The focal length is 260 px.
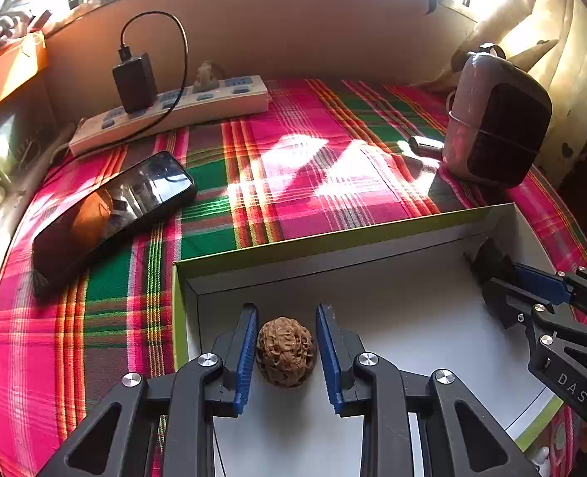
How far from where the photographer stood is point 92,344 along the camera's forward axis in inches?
4.36

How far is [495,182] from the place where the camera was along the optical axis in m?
0.20

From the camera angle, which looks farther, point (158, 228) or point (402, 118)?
point (402, 118)

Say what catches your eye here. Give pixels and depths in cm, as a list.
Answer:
- black phone [112, 213]: 15.7 cm
- black charger [135, 82]: 20.6 cm
- white power strip [214, 107]: 24.5 cm
- brown walnut [285, 352]: 9.3 cm

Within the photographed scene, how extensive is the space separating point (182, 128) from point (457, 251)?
11.42 inches

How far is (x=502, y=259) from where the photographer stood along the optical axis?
0.13 metres

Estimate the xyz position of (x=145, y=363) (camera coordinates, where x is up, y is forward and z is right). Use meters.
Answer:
(-0.068, 0.110, -0.080)

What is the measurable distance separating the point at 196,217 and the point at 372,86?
35.8 cm

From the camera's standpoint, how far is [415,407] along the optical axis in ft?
0.20

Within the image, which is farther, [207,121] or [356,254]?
[207,121]

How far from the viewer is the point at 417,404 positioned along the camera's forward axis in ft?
0.20

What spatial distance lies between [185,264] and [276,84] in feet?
1.07

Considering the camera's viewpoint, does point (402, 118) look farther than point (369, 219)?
Yes

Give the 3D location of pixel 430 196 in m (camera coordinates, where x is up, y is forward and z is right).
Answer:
(0.036, 0.195, 0.118)

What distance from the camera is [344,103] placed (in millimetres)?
297

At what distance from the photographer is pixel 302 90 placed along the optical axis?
1.041 feet

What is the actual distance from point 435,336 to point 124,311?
0.607 ft

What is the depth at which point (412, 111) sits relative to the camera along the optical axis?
0.31 metres
